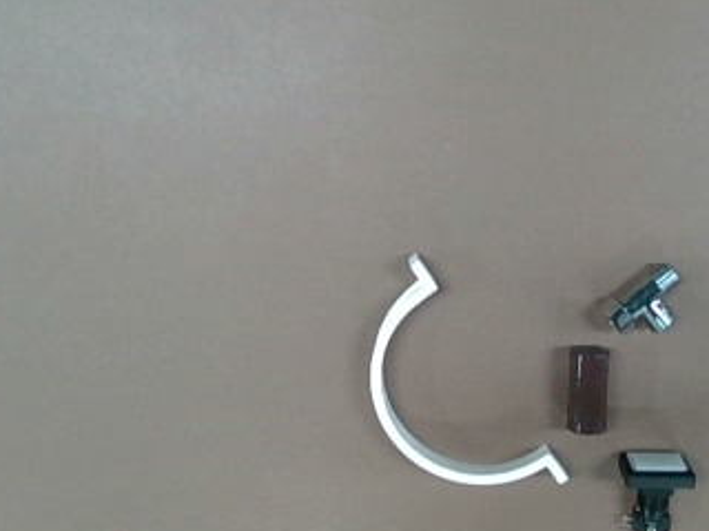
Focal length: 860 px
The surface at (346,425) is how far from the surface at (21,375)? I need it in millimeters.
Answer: 246
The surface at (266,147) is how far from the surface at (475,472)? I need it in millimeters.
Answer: 284
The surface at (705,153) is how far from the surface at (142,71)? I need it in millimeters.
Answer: 408
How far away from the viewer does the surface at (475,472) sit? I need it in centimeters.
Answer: 63.5
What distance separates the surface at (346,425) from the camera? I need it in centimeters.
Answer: 65.0
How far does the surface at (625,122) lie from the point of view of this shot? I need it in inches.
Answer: 23.7
